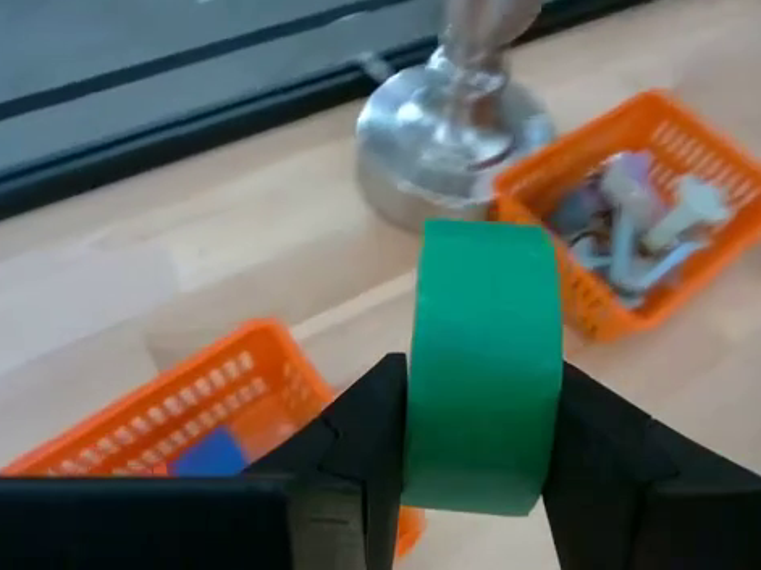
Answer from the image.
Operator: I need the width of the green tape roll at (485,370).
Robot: 0.024 m
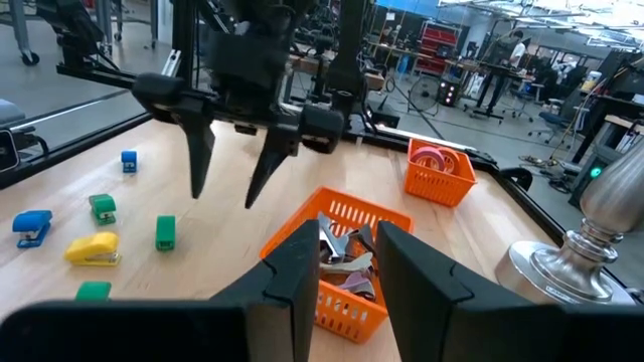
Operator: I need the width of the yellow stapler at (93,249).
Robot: 0.026 m
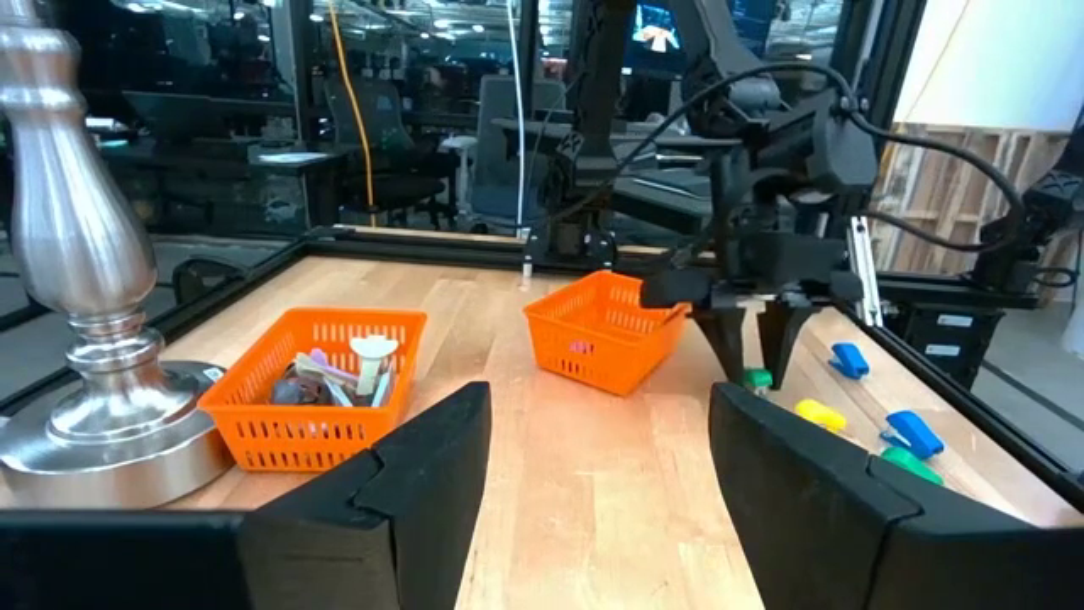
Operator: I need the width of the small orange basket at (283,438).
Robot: 0.120 m
